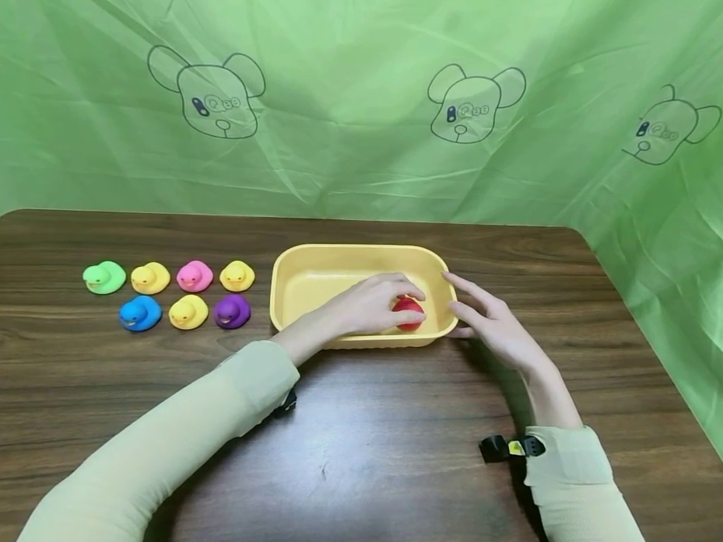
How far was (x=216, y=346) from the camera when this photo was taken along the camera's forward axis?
18.76 inches

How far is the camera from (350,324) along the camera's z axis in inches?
16.14

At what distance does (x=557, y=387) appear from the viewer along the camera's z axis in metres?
0.39

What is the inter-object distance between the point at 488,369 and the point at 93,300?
549mm

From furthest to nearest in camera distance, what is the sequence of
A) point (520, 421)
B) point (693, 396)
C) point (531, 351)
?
point (693, 396) → point (520, 421) → point (531, 351)

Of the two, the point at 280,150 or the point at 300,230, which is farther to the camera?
the point at 300,230

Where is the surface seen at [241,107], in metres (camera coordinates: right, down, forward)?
(-0.146, -0.220, 0.443)

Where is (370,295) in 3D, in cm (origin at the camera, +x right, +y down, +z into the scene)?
(1.1, 3.2, 43.2)

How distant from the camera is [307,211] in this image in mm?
612

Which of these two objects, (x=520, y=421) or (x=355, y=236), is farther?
(x=355, y=236)

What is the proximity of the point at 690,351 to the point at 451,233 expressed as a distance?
1.287ft

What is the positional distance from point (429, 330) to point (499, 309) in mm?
109

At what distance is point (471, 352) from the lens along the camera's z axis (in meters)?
0.51

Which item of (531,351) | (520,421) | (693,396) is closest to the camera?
(531,351)

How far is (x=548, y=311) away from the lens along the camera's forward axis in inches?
21.96

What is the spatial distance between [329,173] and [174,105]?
8.25 inches

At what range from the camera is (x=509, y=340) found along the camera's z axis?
16.50 inches

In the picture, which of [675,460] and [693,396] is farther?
[693,396]

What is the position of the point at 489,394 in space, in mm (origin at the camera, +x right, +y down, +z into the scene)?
(170, 181, 477)

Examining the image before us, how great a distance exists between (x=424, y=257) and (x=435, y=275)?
34 millimetres

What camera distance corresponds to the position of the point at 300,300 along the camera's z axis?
21.32 inches

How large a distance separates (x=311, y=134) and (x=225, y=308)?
0.28 metres

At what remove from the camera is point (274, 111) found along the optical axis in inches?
17.75
